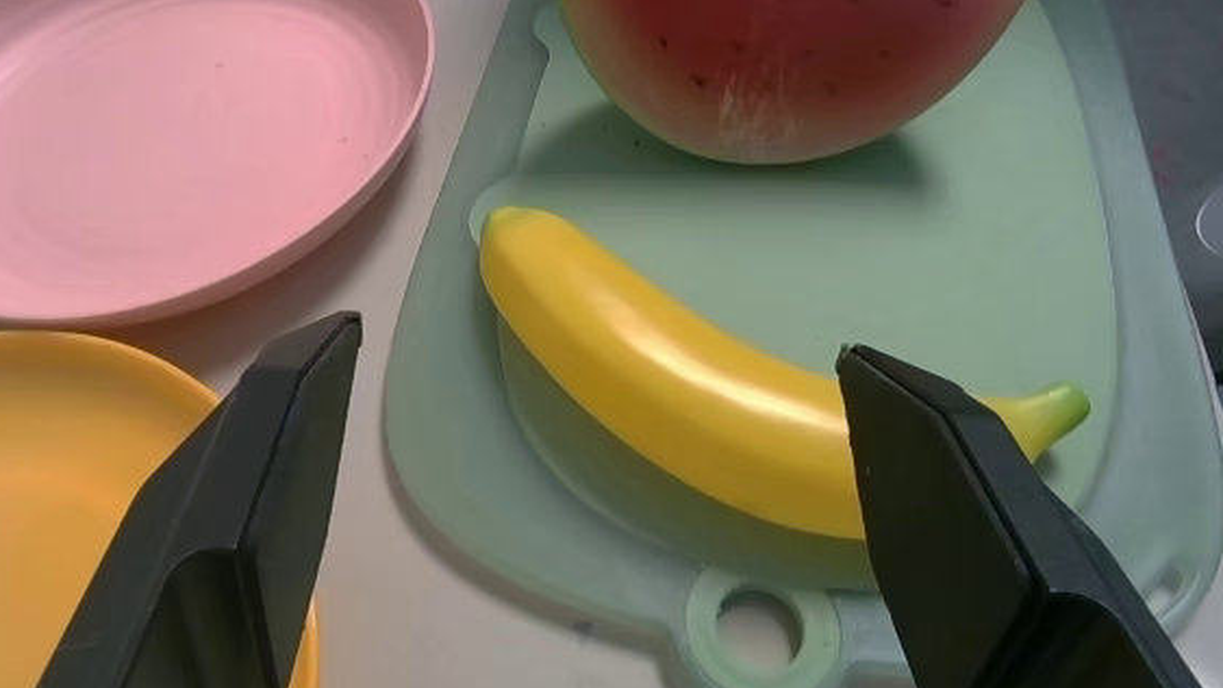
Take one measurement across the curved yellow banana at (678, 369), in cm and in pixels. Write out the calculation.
Actual size ≈ 3.6 cm
Edges: (634, 445), (707, 322)
Size in pixels = sqrt((707 - 634)^2 + (445 - 322)^2) = 143 px
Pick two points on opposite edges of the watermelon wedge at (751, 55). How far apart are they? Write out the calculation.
Actual size ≈ 11.4 cm
Edges: (576, 47), (973, 66)
Size in pixels = sqrt((973 - 576)^2 + (66 - 47)^2) = 397 px
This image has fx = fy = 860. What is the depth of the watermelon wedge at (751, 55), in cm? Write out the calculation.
Distance from the camera = focal length * actual size / size in pixels = 860 * 11.4 / 397 = 24.7 cm
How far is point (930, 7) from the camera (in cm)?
23.5
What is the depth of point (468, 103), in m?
0.31
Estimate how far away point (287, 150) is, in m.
0.30
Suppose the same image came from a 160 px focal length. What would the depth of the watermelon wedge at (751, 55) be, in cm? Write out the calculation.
Distance from the camera = focal length * actual size / size in pixels = 160 * 11.4 / 397 = 4.6 cm
